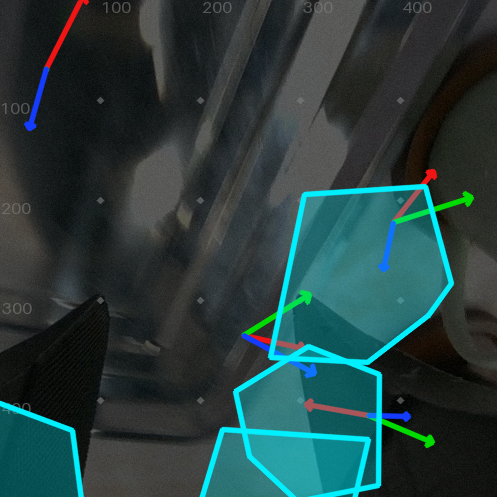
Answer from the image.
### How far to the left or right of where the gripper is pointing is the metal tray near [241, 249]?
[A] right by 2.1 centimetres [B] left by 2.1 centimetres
A

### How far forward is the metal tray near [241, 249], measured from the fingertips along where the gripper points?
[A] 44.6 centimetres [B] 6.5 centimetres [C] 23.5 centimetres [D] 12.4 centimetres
B

